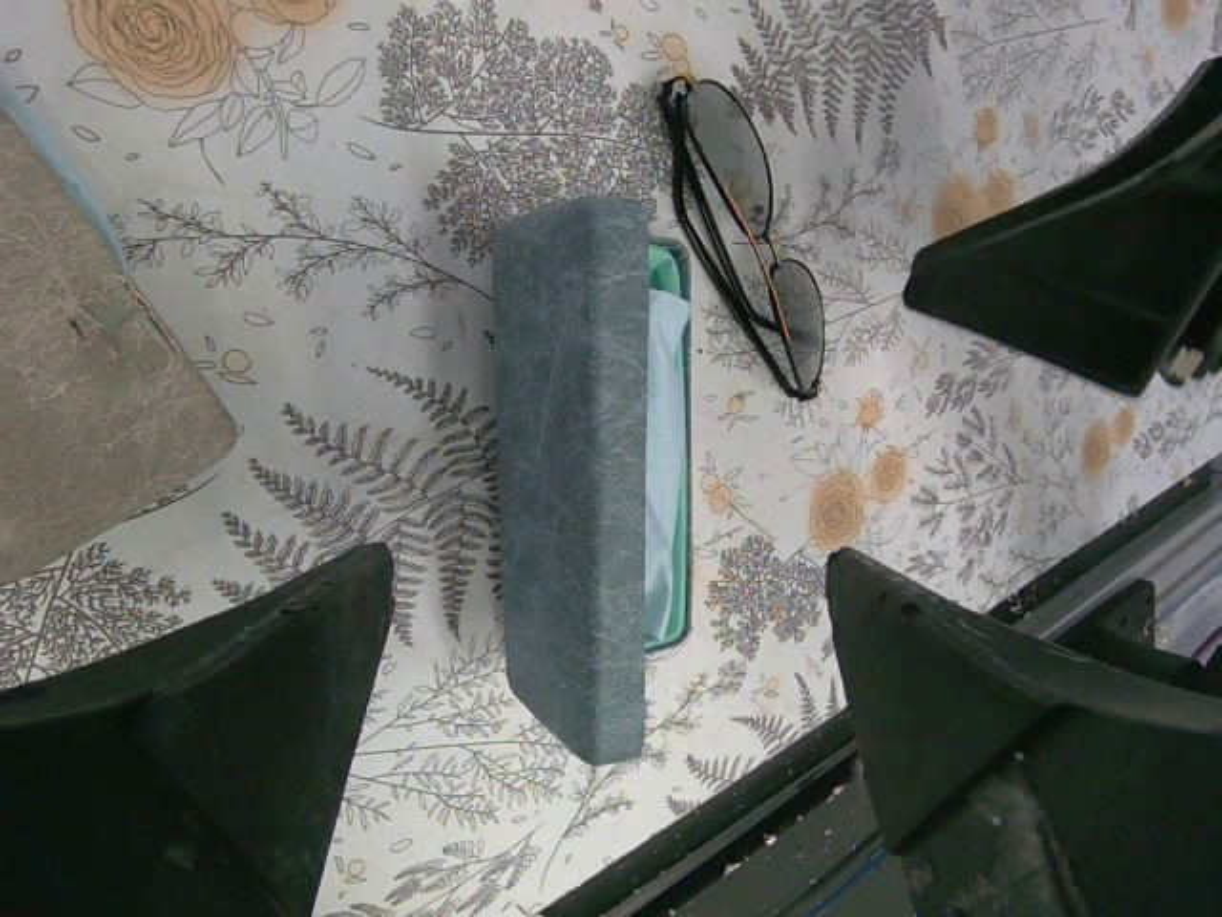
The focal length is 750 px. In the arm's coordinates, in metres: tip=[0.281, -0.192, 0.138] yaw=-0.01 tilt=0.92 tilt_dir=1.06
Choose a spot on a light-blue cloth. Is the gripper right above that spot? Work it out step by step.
Light-blue cloth: pixel (669, 310)
Where the gripper would land: (408, 490)
Offset right in the picture: about 0.087 m
Offset up in the picture: about 0.065 m
Picture right, in the arm's axes = (cos(yaw), sin(yaw)) = (cos(-0.01), sin(-0.01)) = (1.000, -0.010)
Picture up, in the arm's axes = (-sin(yaw), cos(yaw)) = (0.010, 1.000)
Move = offset right * picture right + offset up * picture up = 0.087 * (1.000, -0.010) + 0.065 * (0.010, 1.000) = (0.088, 0.064) m
New position = tip + move = (0.281, -0.192) + (0.088, 0.064) = (0.369, -0.128) m
Length of the move = sqrt(0.088^2 + 0.064^2) = 0.109 m
Lined up (within 0.02 m)? 0.109 >= 0.02, so no
